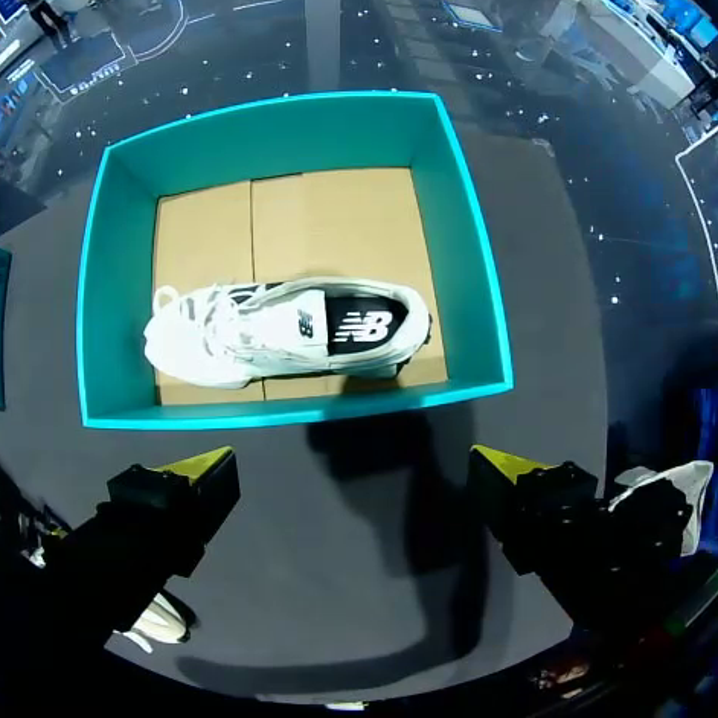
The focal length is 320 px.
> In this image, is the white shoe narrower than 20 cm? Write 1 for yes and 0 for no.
1
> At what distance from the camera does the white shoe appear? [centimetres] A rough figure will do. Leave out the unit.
26
